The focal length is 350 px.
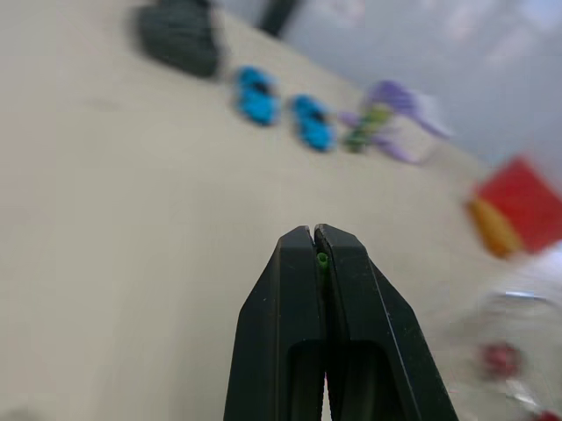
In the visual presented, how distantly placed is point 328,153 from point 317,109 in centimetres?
6.9

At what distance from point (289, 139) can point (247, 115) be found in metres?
0.051

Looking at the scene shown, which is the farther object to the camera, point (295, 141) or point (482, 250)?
point (482, 250)

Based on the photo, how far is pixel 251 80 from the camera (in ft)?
1.287

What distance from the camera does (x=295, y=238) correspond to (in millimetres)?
82

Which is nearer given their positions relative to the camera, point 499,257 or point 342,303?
point 342,303

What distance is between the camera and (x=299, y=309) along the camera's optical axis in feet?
0.203

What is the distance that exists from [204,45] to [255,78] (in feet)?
0.254

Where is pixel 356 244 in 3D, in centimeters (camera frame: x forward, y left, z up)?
(7.8, -1.7, -0.7)

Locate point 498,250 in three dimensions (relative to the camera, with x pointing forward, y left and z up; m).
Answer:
(0.488, -0.309, -0.055)

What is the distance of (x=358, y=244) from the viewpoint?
0.257 ft

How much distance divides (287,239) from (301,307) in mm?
21

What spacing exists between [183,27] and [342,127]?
240 mm

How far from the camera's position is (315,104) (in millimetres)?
435

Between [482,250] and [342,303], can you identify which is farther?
[482,250]

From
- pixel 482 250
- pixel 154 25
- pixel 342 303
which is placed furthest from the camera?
pixel 482 250

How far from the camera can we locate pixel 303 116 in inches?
16.30

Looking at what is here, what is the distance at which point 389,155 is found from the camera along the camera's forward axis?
1.686 feet

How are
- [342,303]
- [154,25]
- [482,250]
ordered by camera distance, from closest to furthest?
[342,303] → [154,25] → [482,250]

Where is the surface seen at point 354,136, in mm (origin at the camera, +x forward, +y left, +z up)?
(463, -98, 101)

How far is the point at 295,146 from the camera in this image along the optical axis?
36.4 cm

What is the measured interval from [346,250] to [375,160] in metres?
0.417

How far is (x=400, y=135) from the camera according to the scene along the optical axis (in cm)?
52.2
